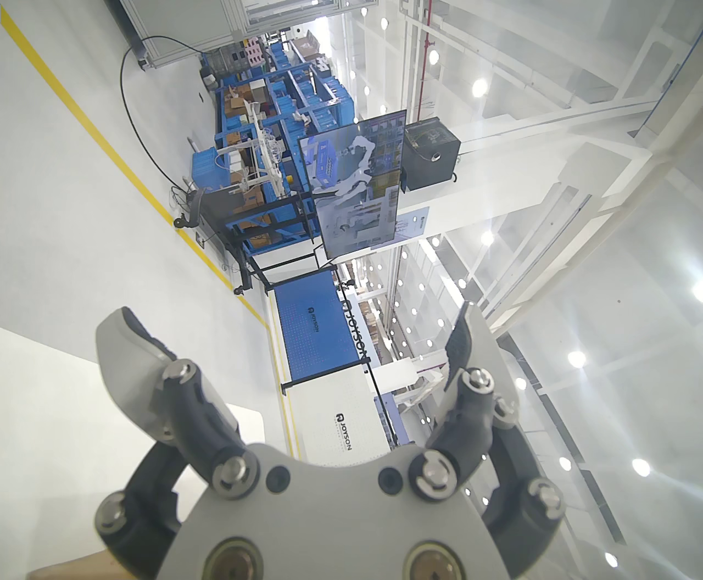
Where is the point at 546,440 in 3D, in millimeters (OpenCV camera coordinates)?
(4142, 2862, 4918)

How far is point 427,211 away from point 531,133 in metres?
1.239

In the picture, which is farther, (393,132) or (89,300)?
(393,132)

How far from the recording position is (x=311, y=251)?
3.340m

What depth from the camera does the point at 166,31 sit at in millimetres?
2177

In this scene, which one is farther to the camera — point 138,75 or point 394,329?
point 394,329

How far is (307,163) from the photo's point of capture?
202.3 centimetres

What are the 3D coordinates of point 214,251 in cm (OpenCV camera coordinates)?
(-116.8, -41.3, 251.1)

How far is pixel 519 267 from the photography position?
15.060 ft

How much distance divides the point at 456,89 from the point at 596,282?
387.5 cm

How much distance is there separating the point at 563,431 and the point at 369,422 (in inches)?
172.35

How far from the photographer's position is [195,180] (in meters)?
2.689

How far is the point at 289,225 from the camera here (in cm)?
283.9

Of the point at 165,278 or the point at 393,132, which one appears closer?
the point at 165,278

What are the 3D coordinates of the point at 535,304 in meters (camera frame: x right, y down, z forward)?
(3.886, 0.178, 4.988)

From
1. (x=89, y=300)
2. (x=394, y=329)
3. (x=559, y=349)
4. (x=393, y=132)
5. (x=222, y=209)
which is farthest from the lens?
(x=394, y=329)

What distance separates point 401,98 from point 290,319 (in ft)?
15.571

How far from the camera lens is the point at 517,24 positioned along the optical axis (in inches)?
106.69

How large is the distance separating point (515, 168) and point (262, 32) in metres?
3.048

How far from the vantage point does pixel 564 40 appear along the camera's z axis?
234.0 centimetres

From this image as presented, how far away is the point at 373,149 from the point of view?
6.635 feet

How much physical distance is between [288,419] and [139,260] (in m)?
2.377

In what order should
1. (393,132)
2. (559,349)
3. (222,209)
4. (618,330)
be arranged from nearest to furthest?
(393,132), (222,209), (618,330), (559,349)
